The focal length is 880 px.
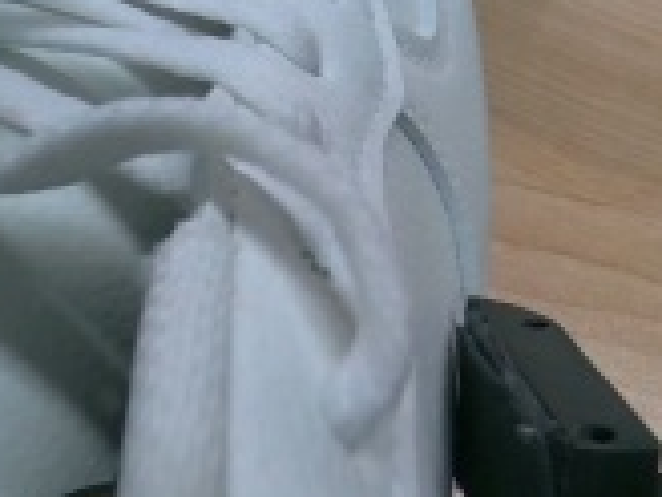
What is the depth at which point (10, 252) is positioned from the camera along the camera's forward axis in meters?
0.091

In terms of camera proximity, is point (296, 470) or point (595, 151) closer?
point (296, 470)

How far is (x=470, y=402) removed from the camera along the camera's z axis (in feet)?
0.298

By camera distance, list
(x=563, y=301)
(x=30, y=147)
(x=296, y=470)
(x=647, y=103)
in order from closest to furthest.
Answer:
(x=296, y=470), (x=30, y=147), (x=563, y=301), (x=647, y=103)

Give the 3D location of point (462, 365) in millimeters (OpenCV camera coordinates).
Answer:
(14, 13, 95)

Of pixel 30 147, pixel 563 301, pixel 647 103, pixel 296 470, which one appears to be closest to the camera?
pixel 296 470

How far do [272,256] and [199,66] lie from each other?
0.091 feet

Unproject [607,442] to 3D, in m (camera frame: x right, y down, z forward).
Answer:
(0.023, 0.016, 0.074)

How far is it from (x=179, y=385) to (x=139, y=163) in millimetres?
30

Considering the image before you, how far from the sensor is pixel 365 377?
0.072 m

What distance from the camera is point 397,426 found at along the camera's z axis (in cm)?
7.5

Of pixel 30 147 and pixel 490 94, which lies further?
pixel 490 94

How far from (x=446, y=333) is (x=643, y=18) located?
138 mm

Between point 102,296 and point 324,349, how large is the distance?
0.100 ft

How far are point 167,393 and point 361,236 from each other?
0.025m

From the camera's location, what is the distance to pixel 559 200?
18.3 cm

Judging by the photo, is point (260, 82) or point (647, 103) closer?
point (260, 82)

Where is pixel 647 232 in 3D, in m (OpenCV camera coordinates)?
(0.064, -0.003, 0.182)

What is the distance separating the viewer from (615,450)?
7.2 centimetres

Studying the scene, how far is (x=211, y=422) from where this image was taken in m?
0.064

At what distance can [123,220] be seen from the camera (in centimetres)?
8.9

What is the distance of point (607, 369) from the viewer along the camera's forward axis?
16.7 cm
